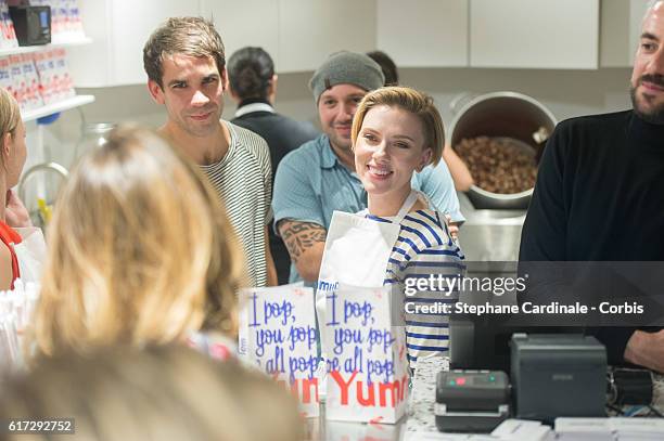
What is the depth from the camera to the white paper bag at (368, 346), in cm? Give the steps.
Edges: (357, 287), (370, 423)
Actual size parallel to the image plane ≈ 23.5 cm
Apparent size = √((370 − 357)² + (423 − 287)²) = 137 px
Focal length ≈ 1060 px
Distance = focal length × actual size ÷ apparent size = 1060 × 23.5 ÷ 137 = 181.8 cm
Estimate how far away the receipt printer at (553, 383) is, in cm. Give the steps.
Edges: (510, 378), (607, 378)
Actual size parallel to the image plane ≈ 16.4 cm
Apparent size = 607 − 510 = 97 px
Distance = focal length × actual size ÷ apparent size = 1060 × 16.4 ÷ 97 = 179.2 cm
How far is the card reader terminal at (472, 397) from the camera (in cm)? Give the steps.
Edges: (434, 401), (510, 401)
Actual size parallel to the image plane ≈ 12.8 cm
Apparent size = 510 − 434 = 76 px
Distance = focal length × actual size ÷ apparent size = 1060 × 12.8 ÷ 76 = 178.5 cm
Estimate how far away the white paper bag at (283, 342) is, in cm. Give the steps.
Edges: (299, 283), (305, 415)
Actual size parallel to the image plane ≈ 23.0 cm
Apparent size = √((305 − 299)² + (415 − 283)²) = 132 px
Distance = focal length × actual size ÷ apparent size = 1060 × 23.0 ÷ 132 = 184.7 cm
